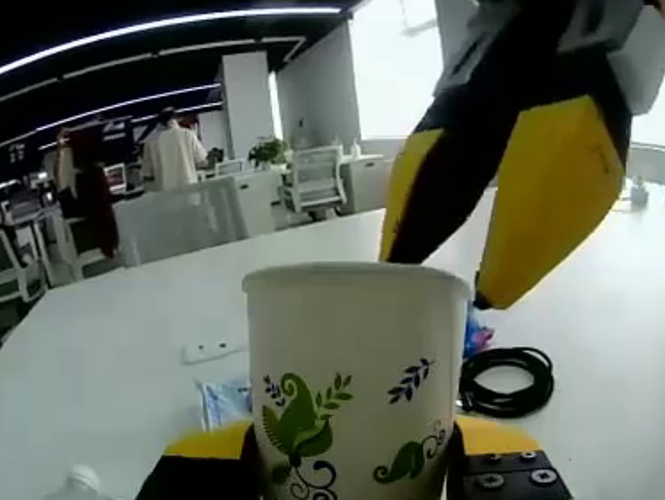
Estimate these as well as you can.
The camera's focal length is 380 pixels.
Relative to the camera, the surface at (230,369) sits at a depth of 45.4 cm.
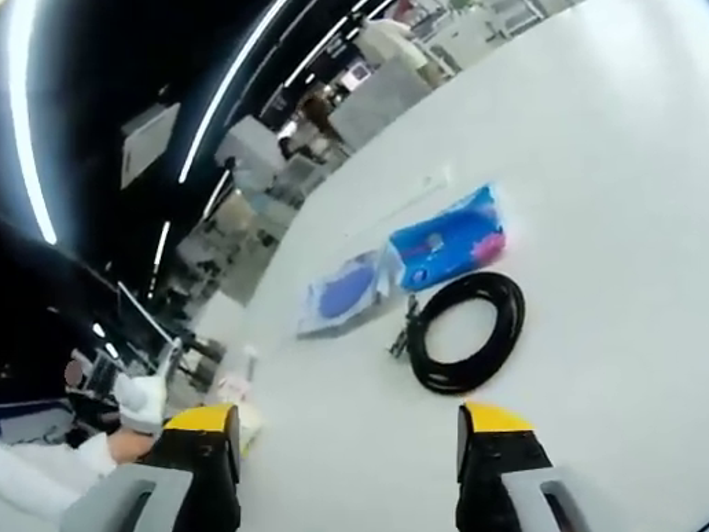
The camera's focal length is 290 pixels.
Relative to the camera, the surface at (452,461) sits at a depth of 15.7 cm.
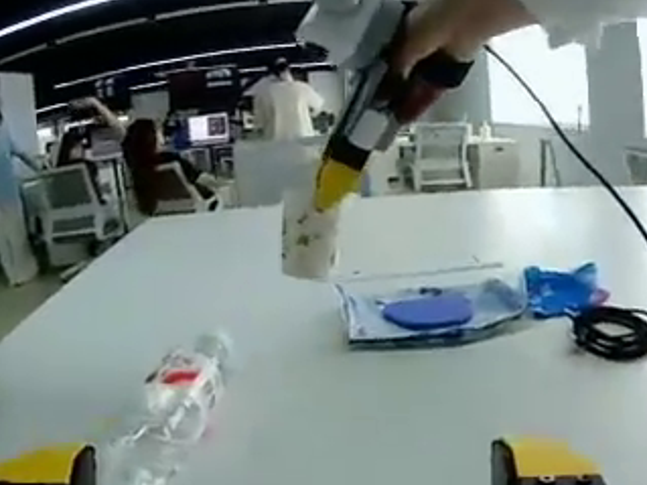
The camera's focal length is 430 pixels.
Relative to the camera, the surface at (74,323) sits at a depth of 52.1 cm.
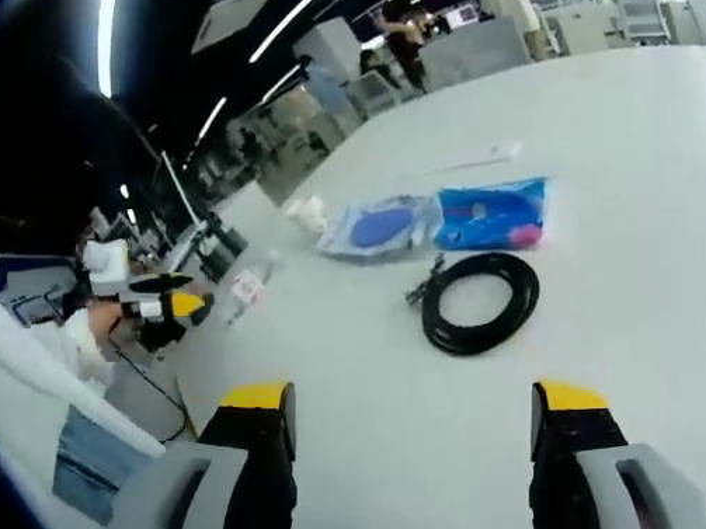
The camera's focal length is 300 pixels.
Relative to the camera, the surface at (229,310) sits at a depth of 61.4 cm.
